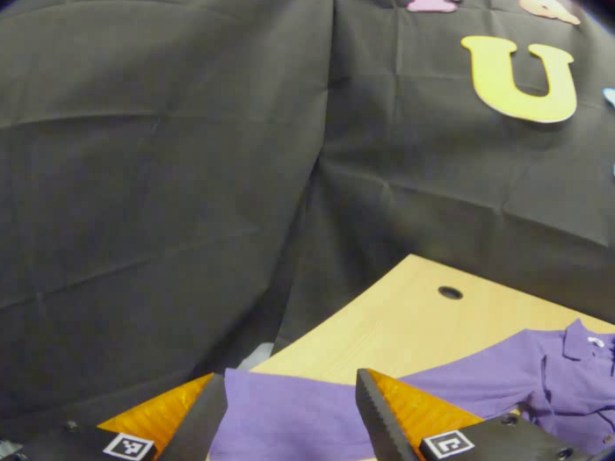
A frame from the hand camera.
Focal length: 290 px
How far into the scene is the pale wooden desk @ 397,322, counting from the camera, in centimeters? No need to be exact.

Roughly 43 cm

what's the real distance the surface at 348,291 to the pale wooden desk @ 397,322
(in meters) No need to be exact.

Roughly 0.65 m

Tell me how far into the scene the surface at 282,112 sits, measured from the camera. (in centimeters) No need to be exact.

Roughly 88 cm

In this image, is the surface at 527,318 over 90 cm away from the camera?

No

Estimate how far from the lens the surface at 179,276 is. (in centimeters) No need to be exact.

Roughly 72 cm

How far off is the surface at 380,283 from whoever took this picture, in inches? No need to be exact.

Roughly 23 in

